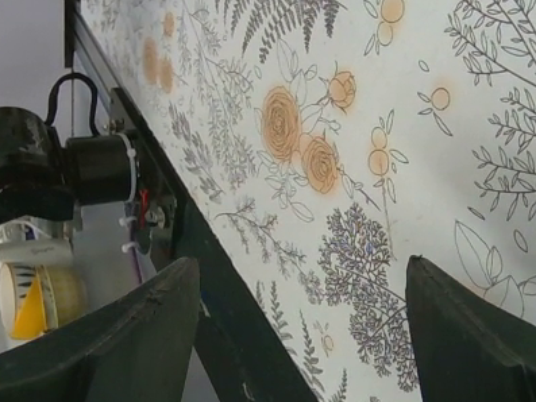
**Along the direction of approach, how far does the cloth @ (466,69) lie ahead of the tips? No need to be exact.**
3 inches.

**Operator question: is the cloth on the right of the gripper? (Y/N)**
Y

